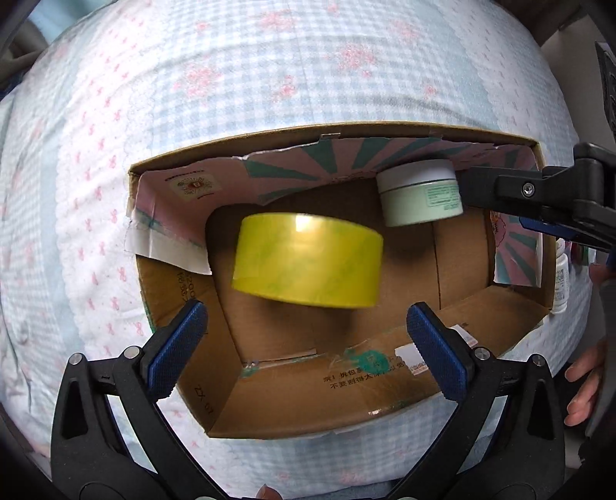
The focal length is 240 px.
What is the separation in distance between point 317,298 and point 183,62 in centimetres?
27.8

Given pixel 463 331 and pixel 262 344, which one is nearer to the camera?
pixel 463 331

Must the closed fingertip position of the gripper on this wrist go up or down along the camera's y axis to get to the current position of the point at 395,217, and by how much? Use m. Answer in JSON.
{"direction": "up", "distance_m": 0.049}

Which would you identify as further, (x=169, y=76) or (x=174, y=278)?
(x=169, y=76)

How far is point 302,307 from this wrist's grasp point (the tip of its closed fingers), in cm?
7.7

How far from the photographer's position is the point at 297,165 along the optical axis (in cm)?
13.7

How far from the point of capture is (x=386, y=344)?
0.179 metres

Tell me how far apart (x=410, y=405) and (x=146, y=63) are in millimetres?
423

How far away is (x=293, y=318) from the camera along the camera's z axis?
202 millimetres

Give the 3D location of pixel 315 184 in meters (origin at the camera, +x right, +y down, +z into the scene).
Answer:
(0.006, -0.040, 0.180)

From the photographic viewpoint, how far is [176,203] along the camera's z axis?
13.6cm

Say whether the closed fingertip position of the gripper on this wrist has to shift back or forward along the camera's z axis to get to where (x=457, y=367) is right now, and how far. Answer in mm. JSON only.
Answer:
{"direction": "back", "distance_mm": 73}

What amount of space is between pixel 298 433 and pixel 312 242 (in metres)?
0.121

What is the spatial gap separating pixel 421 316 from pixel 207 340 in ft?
0.460

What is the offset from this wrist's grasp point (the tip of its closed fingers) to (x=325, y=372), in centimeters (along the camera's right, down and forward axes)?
(1.4, 7.2, 3.2)

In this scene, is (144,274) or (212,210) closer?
(144,274)

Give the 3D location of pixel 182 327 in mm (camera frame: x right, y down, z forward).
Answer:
(-53, 39, 85)

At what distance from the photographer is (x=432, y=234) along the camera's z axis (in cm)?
21.3

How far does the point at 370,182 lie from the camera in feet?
0.664

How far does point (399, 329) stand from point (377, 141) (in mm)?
167

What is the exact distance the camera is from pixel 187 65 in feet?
0.614

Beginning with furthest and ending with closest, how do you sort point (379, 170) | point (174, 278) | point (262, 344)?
point (262, 344)
point (379, 170)
point (174, 278)

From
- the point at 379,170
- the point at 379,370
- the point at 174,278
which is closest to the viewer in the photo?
the point at 174,278

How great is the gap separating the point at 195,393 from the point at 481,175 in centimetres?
19.2

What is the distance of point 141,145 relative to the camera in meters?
0.187

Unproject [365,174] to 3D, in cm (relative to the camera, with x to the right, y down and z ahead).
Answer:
(4.7, -5.0, 18.5)

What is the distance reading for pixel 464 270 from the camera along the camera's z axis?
0.715 feet
